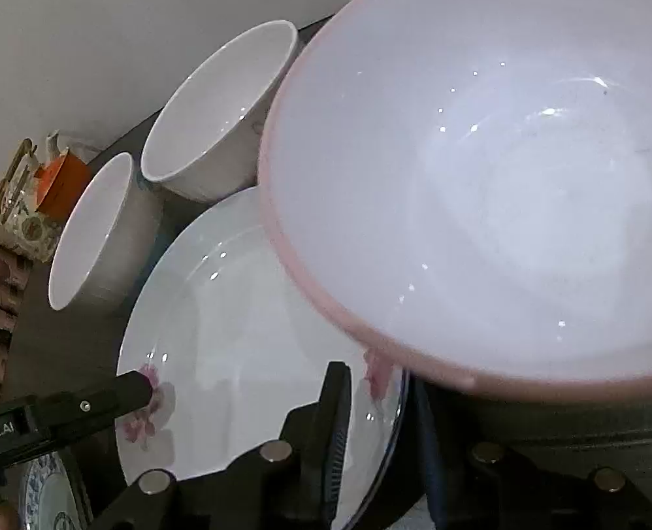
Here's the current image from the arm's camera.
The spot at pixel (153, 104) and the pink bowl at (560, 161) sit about 0.458 metres from each other.
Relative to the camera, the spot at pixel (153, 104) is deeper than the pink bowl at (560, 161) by 0.308 metres.
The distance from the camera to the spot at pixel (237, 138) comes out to 0.161 metres.
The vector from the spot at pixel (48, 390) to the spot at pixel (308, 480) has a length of 0.398 metres.
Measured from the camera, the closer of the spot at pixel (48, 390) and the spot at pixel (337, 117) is the spot at pixel (337, 117).
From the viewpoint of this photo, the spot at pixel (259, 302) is 0.178 metres away.
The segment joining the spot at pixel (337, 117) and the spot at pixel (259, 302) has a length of 0.096 metres.
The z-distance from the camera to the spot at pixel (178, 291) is 0.201 metres.
